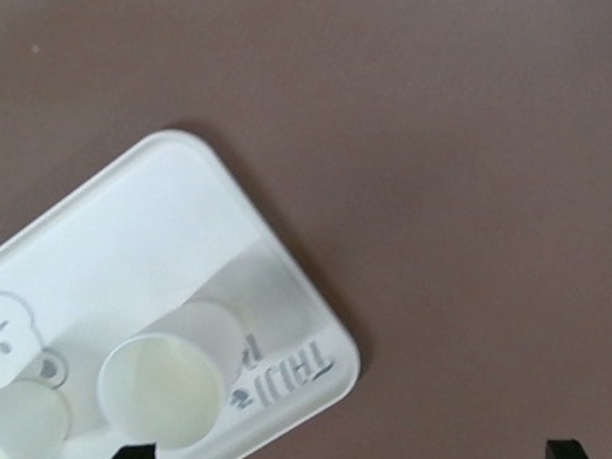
**camera to the surface at (39, 141) distance pls
(Unit: inches)**
18.4

**Can the camera see the tray right now?**
yes

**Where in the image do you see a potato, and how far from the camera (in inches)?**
no potato in this image

